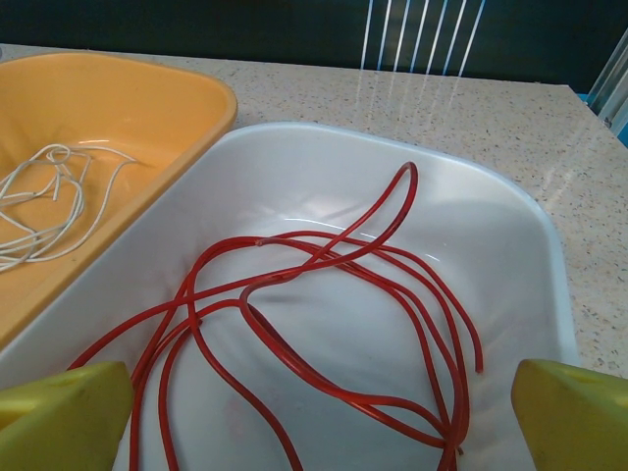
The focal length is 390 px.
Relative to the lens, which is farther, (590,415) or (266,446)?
(266,446)

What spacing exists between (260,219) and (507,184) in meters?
0.134

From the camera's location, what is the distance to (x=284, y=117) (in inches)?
13.21

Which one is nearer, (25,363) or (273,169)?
(25,363)

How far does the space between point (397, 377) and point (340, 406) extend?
1.19 inches

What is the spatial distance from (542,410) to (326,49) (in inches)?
16.18

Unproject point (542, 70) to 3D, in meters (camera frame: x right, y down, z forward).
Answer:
(0.249, -0.186, 0.418)

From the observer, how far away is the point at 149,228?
0.518 ft

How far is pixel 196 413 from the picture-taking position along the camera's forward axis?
0.159 m

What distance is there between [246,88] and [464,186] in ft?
0.838

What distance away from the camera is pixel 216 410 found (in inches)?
6.31

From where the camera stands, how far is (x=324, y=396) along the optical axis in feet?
0.547

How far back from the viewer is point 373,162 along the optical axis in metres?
0.203

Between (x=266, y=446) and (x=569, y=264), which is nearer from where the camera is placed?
(x=266, y=446)

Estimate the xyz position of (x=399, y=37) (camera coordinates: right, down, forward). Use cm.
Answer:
(8.9, -21.2, 40.1)

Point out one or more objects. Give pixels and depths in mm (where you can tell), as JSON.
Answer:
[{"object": "white tray", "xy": [535, 231], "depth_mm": 161}, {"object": "red cable", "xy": [318, 263]}]

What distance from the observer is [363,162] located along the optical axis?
8.07 inches

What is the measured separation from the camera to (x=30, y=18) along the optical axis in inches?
15.63
